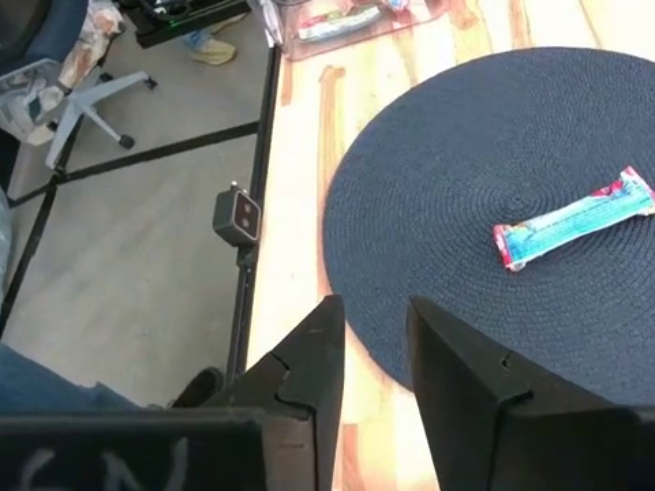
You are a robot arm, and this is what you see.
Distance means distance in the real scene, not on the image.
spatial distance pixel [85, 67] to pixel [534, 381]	2.921 metres
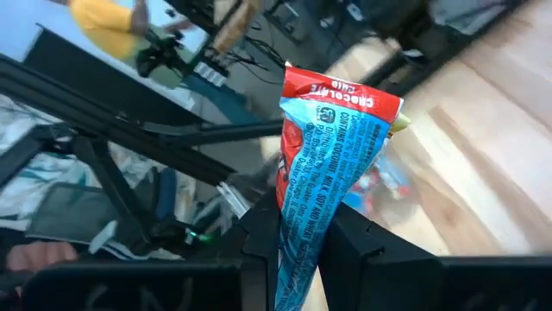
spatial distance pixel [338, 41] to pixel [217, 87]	0.766 metres
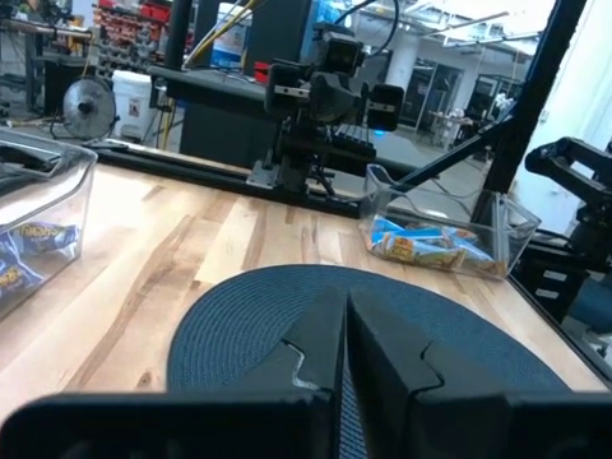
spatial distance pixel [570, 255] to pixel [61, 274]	1.071 metres
